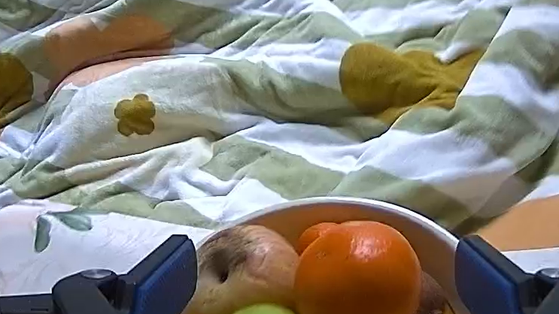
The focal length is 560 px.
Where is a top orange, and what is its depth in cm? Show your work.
Location: (358, 284)
Edges: (293, 285), (422, 285)
Size in the image = 422 - 293 = 129 px
Physical size ≈ 5.5 cm
Depth = focal length · physical size / size in the image = 560 · 5.5 / 129 = 23.9 cm
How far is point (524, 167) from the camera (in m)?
0.562
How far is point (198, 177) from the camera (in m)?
0.679
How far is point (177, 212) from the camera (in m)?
0.635
